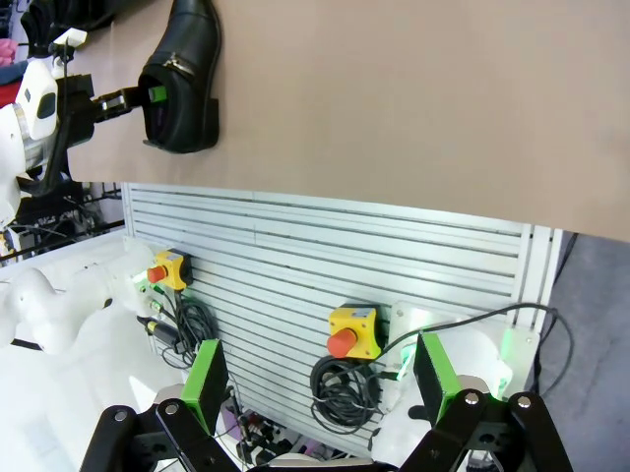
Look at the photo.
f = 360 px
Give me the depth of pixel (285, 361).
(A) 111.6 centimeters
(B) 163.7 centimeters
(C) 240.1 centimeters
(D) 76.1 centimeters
D
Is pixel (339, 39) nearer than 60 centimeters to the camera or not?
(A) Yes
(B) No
A
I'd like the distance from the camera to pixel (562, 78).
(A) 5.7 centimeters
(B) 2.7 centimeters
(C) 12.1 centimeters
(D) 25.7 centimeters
D
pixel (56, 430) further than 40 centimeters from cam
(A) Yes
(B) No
A
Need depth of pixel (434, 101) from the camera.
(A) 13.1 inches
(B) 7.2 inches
A
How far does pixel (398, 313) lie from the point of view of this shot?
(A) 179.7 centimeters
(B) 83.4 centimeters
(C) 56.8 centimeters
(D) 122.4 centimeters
C
